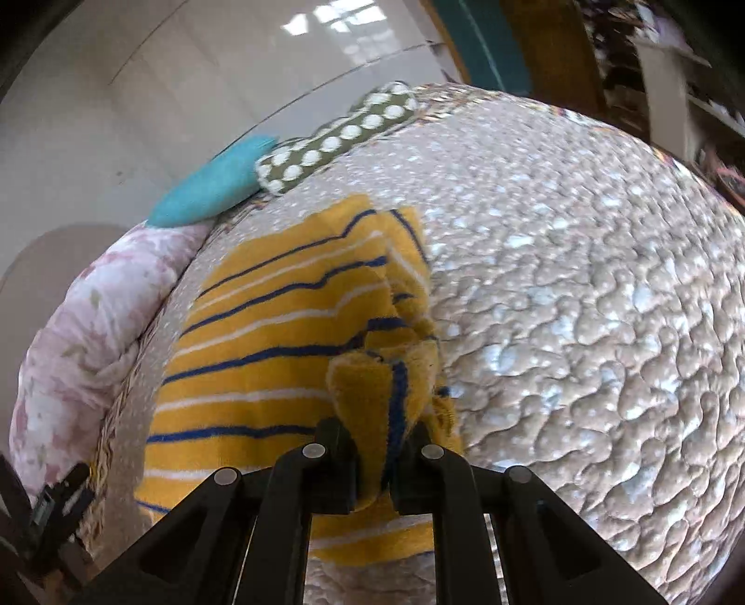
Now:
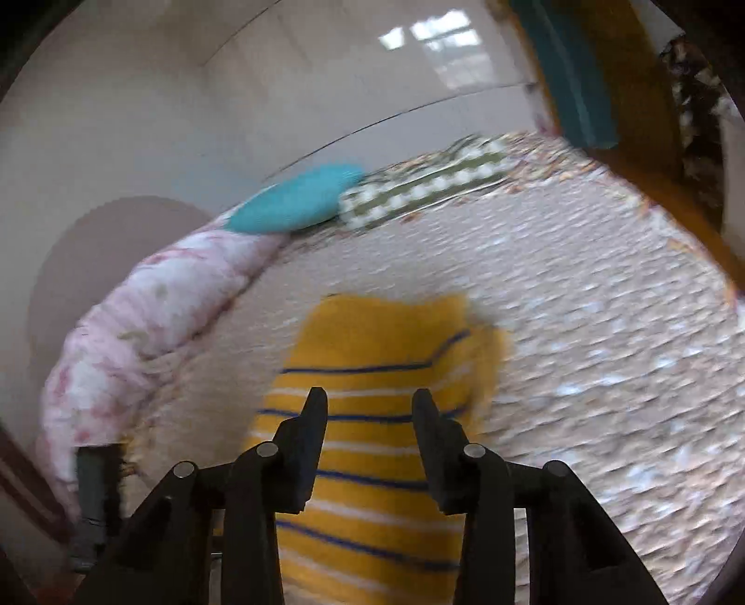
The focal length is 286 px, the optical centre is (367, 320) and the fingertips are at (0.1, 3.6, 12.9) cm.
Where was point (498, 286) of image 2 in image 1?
[419, 188]
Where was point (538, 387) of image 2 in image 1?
[487, 246]
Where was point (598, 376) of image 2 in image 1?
[548, 223]
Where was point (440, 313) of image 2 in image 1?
[345, 207]
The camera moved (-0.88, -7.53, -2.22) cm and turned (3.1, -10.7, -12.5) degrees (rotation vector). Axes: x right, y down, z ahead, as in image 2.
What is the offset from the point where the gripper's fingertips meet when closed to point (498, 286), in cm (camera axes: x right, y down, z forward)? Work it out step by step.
Same point in image 1: (419, 188)
Lens distortion: too large to triangulate
Depth by eye ~ 31.0 cm
Right of the camera ~ 15.5 cm
Down from the camera ~ -3.9 cm
From the fingertips = (right, down, depth) - fingertips = (15.5, -3.9, 31.0) - (0.1, 3.6, 12.9) = (15.4, -7.5, 18.1) cm
Between the fingers? no
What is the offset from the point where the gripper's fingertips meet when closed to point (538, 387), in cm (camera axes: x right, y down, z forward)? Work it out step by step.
Same point in image 1: (487, 246)
Lens distortion: too large to triangulate
Depth by eye ~ 19.8 cm
Right of the camera ~ 14.0 cm
Down from the camera ~ 5.5 cm
From the fingertips = (right, down, depth) - fingertips = (14.0, 5.5, 19.8) - (0.1, 3.6, 12.9) = (13.9, 1.9, 6.9) cm
Between the fingers? no
